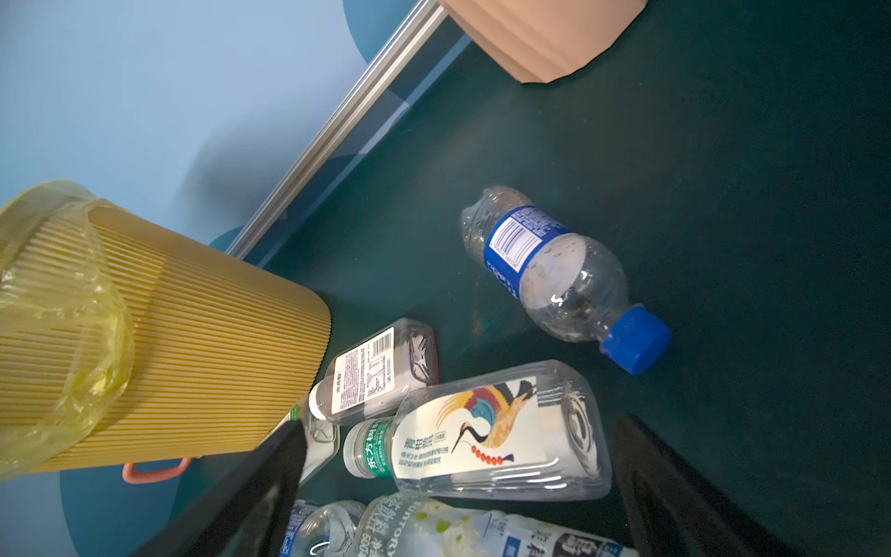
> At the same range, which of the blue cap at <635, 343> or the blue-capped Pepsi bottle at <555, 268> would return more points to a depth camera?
the blue-capped Pepsi bottle
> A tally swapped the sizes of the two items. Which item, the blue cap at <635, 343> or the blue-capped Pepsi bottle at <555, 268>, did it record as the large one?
the blue cap
